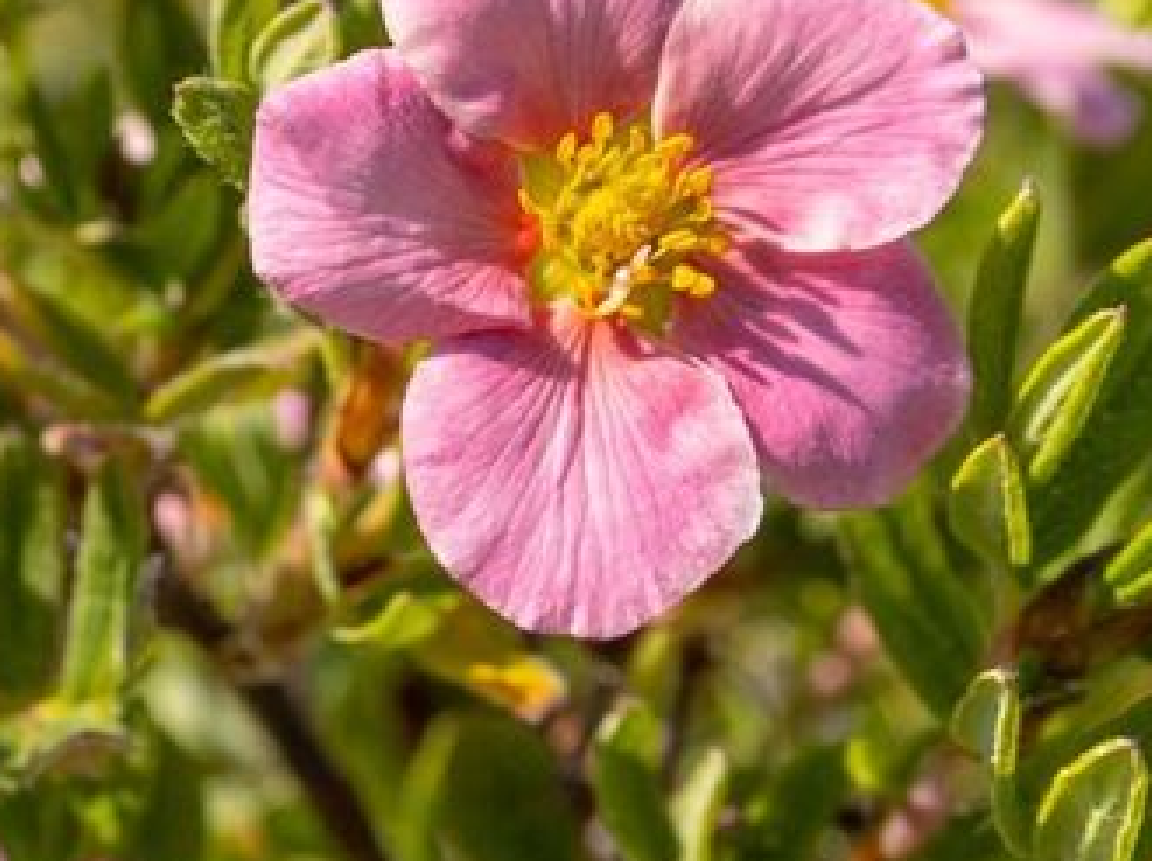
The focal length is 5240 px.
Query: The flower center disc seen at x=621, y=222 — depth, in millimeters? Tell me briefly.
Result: That's 229 mm.
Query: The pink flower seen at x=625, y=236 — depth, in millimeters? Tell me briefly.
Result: That's 229 mm.
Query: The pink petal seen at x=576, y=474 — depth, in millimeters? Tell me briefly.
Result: That's 222 mm.
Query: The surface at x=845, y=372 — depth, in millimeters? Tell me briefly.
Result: That's 226 mm.
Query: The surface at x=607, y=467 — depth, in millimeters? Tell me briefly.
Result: That's 222 mm.
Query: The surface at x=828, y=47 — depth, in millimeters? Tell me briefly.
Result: That's 229 mm.
